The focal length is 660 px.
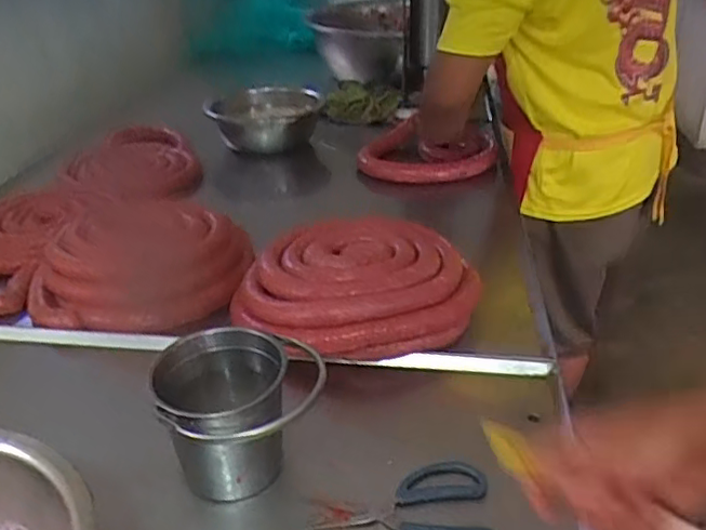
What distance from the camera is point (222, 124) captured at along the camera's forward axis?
4.636ft

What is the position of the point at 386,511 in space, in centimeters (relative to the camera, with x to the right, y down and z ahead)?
(3.3, 24.6, 65.6)

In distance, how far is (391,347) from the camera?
2.761ft

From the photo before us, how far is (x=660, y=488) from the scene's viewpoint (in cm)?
43.3

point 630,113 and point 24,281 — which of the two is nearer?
point 24,281

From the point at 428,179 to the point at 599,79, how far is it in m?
0.38

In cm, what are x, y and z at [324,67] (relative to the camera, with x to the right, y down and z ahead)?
(-7.8, -54.4, 181.1)

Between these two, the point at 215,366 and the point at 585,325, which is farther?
the point at 585,325

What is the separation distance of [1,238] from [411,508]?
0.84m

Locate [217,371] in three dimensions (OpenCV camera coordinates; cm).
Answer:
(-14.3, 11.3, 69.3)

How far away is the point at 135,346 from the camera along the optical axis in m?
0.86

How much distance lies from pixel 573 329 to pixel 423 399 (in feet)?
2.45

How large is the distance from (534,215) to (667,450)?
959 mm

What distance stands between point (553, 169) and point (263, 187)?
0.69m

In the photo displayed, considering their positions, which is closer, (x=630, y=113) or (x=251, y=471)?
(x=251, y=471)

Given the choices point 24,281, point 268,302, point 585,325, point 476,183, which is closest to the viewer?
point 268,302

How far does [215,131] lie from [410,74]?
48.7 centimetres

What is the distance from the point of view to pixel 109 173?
135.9 cm

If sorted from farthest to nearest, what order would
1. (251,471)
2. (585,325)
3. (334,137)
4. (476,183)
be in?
1. (334,137)
2. (585,325)
3. (476,183)
4. (251,471)

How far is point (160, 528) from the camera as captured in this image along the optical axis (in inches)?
25.93

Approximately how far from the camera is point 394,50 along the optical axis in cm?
149.3

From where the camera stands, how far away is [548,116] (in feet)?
3.85

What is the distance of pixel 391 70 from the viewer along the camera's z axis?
1.63m
